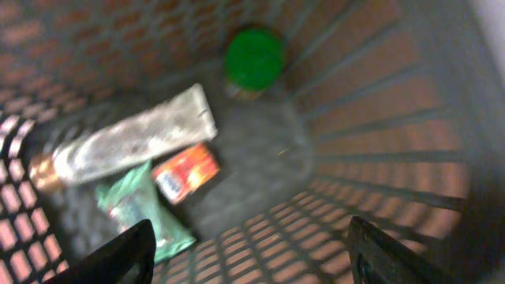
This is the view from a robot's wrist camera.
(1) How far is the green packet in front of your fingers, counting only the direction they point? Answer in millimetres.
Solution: 183
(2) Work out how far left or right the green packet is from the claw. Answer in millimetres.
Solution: 155 to the left
